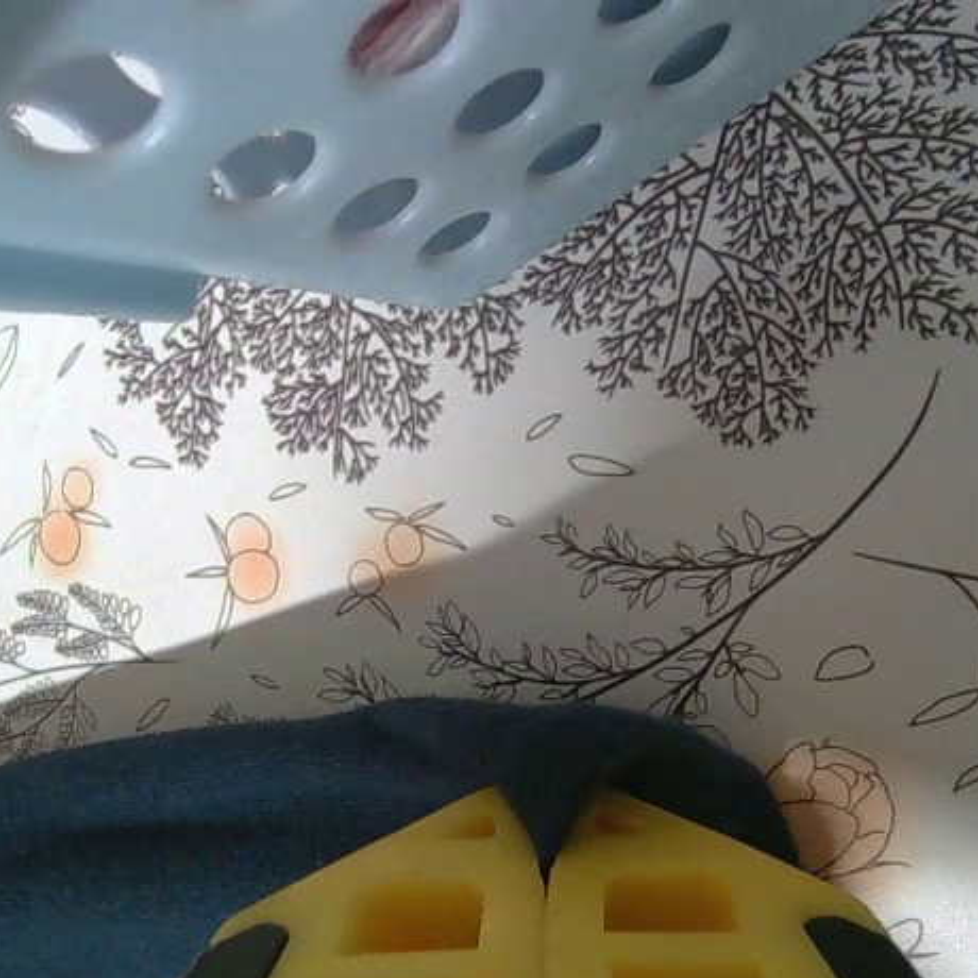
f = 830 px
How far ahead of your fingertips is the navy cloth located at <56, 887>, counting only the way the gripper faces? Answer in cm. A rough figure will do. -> Something like 4 cm.
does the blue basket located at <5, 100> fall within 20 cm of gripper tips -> Yes
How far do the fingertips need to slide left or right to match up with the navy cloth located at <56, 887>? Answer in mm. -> Close to 91 mm to the left.
